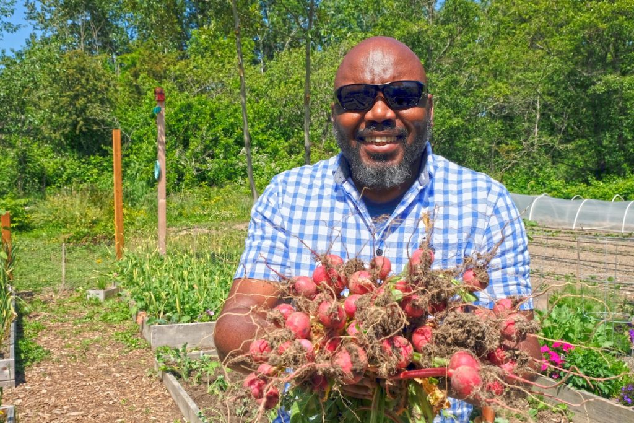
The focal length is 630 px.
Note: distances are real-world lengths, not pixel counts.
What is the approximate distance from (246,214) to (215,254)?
24.3 feet

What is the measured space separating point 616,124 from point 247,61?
47.4 feet

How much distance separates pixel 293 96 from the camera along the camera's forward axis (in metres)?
18.7

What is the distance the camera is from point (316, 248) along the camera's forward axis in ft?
6.59

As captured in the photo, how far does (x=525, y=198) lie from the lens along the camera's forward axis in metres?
18.7

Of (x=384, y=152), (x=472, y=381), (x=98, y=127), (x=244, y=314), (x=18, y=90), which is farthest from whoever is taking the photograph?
(x=98, y=127)

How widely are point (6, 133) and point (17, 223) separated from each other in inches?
207

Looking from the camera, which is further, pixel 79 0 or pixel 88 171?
pixel 79 0

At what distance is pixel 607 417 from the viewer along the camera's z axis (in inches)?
172

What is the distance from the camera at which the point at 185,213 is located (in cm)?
1534

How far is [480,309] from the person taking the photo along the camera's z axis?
1.42 metres

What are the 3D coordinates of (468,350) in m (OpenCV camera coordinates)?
(0.32, 0.29, 1.32)

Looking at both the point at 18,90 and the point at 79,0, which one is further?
the point at 79,0

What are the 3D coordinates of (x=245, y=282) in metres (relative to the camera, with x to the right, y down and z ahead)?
(-0.22, 0.21, 1.89)

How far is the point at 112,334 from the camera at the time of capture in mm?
6660

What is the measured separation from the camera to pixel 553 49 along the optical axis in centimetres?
2473

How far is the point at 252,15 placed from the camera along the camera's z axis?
7.63 m

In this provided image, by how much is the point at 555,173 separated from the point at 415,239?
80.5ft

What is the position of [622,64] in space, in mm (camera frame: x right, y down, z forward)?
(11634, -5587, 23828)

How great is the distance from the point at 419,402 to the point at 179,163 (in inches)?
659

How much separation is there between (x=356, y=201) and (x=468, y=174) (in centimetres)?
38

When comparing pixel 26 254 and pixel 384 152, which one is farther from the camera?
pixel 26 254

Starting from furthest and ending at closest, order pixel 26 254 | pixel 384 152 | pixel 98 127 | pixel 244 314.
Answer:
pixel 98 127 → pixel 26 254 → pixel 384 152 → pixel 244 314
